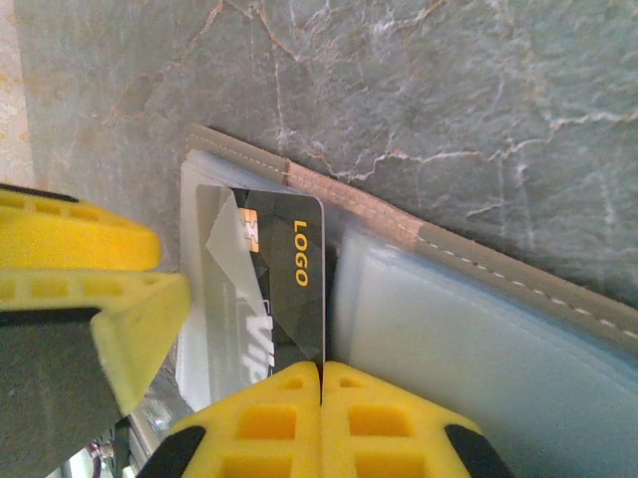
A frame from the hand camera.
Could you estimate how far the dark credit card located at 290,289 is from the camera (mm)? roughly 92 mm
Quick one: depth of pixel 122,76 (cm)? roughly 19 cm
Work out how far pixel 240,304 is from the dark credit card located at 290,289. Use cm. roughly 2 cm
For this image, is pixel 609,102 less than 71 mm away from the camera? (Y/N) Y
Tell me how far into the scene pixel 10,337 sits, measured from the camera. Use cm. roughly 8 cm
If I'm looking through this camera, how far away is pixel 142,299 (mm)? roughly 105 mm
